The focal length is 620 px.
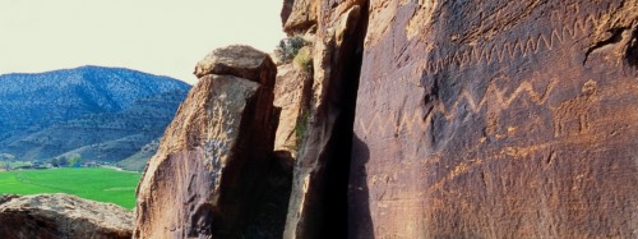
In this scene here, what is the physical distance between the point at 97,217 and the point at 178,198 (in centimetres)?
108

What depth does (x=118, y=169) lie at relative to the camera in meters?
51.2

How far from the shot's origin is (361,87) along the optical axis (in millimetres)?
5204

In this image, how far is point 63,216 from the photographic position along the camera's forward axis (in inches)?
225

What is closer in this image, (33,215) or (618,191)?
(618,191)

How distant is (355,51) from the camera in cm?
571

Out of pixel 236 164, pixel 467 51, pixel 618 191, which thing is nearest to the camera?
pixel 618 191

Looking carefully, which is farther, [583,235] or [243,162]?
[243,162]

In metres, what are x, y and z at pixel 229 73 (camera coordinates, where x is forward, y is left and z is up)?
(5.97, 0.88, 0.45)

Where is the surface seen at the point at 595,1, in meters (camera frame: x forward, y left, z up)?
(3.37, -1.44, 0.61)

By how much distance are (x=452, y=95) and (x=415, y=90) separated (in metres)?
0.37

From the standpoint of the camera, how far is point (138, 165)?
52.3 metres

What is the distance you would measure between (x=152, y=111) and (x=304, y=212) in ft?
237

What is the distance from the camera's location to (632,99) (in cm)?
311

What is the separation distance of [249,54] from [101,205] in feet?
8.09

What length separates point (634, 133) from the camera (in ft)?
10.1

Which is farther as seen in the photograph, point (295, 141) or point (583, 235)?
point (295, 141)

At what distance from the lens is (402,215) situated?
4476 mm

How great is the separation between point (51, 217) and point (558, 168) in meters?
4.52

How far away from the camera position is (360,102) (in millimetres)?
5191

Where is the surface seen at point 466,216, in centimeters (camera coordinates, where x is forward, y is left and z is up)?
(392, -91, -61)

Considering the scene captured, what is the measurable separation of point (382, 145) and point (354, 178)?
457 mm

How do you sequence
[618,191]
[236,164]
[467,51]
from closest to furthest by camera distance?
[618,191] → [467,51] → [236,164]
